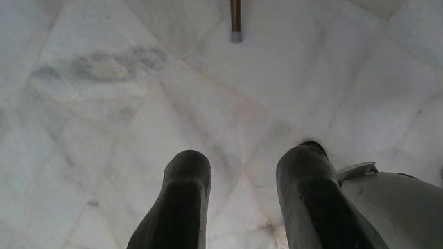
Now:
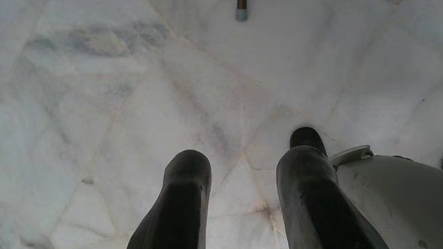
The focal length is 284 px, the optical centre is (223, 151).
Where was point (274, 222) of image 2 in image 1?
[278, 238]
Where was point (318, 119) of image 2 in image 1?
[317, 135]
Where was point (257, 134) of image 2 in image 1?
[257, 152]
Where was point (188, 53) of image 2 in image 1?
[186, 76]
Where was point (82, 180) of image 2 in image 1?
[87, 203]
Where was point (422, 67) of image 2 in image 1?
[417, 79]
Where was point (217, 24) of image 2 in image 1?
[213, 47]
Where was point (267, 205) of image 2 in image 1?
[270, 222]
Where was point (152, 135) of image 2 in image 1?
[154, 156]
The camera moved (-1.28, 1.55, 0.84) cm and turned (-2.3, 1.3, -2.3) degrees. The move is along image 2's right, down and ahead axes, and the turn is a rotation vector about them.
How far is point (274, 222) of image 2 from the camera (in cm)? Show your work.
Match in image 1: (278, 238)
Lens distortion: small
Corrected for the turn = (278, 238) rotated by (2.3, -1.3, 2.3) degrees = (268, 227)
Parallax in x = 268 - 274 = -6 px, too small to triangulate
Depth ~ 62.6 cm
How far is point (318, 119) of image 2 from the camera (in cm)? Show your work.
Match in image 1: (317, 135)
Lens distortion: small
Corrected for the turn = (317, 135) rotated by (2.3, -1.3, 2.3) degrees = (311, 127)
Parallax in y = 127 - 119 = 8 px, too small to triangulate
Depth ~ 58.7 cm
